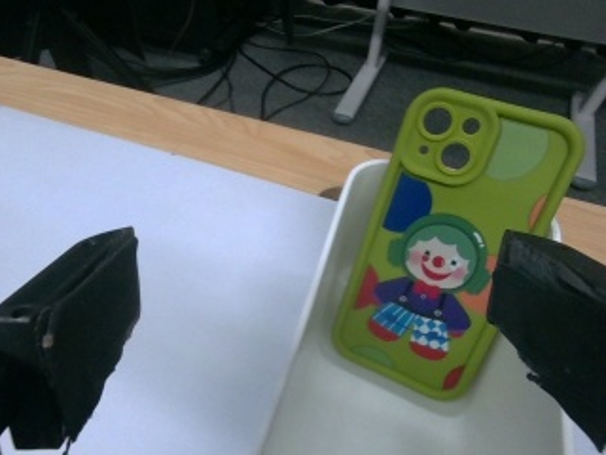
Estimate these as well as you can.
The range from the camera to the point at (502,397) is two hundred five millimetres.
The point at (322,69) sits one thousand six hundred thirty-nine millimetres from the camera.
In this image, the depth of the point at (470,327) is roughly two hundred thirteen millimetres.
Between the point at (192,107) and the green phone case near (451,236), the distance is three hundred twenty-two millimetres.
